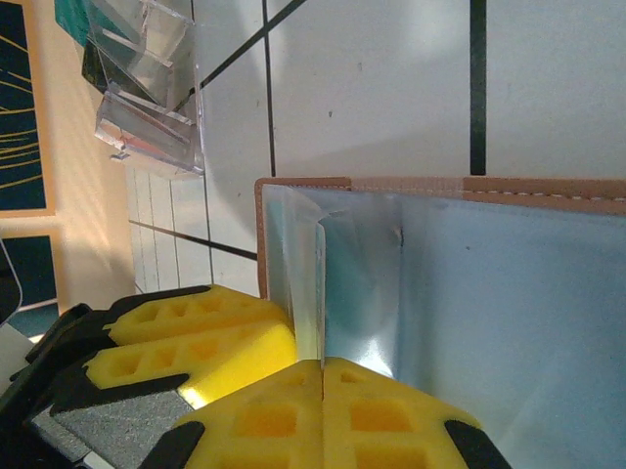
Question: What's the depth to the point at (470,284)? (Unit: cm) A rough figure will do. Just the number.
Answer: 8

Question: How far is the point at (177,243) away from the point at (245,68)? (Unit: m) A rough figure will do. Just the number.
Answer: 0.19

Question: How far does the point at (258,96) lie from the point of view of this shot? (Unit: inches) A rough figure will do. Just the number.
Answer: 7

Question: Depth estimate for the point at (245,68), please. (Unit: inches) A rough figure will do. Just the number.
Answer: 7

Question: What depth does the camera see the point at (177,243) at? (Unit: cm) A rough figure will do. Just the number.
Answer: 33

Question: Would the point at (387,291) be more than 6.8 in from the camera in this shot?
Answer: No

